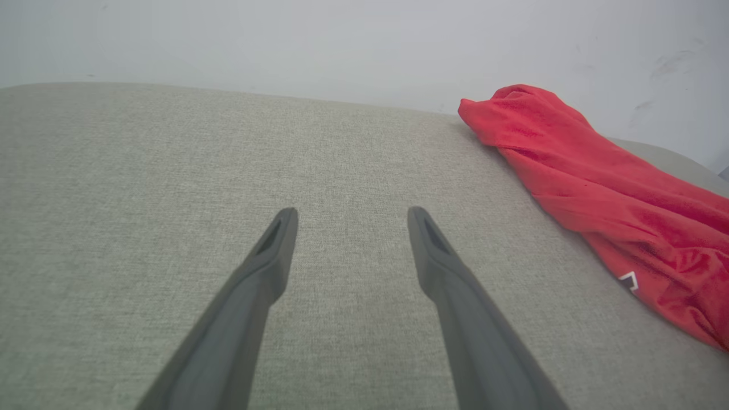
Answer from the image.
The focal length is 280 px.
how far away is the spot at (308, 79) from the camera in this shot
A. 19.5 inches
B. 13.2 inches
A.
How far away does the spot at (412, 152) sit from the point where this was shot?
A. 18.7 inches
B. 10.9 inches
B.
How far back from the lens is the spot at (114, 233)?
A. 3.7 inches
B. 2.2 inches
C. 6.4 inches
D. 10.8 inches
C.
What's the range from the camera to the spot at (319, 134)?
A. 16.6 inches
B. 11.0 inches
B.
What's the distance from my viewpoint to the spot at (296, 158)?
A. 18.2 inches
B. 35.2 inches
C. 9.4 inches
C.
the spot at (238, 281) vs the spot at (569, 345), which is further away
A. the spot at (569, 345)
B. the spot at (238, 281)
A.
